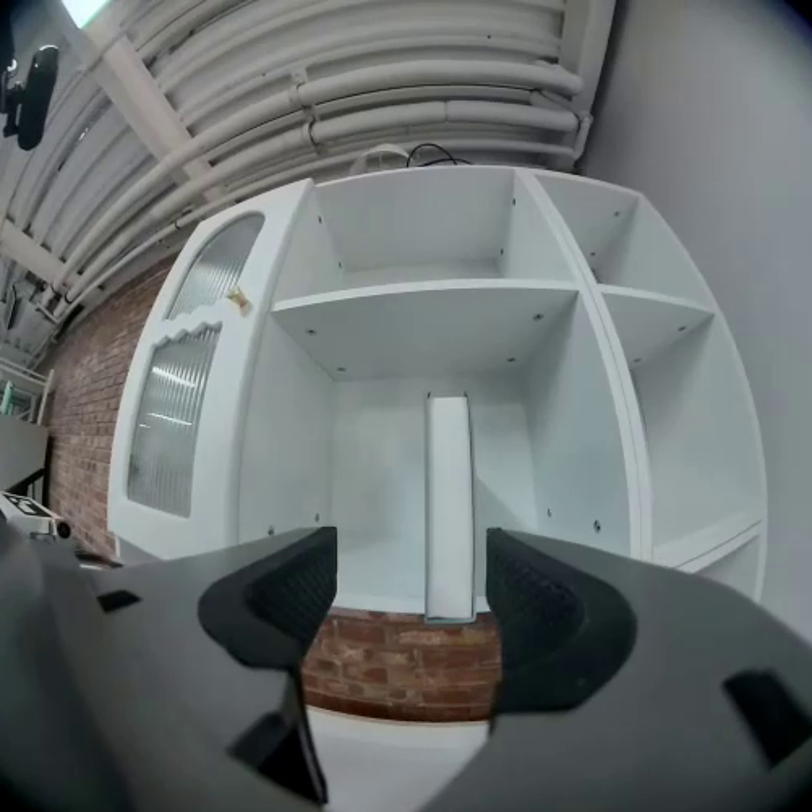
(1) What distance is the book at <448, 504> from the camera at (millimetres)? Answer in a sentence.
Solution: The book at <448, 504> lies at roughly 159mm from the camera.
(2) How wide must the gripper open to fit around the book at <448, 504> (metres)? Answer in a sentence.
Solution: A grasp on the book at <448, 504> requires a jaw opening of about 0.033m.
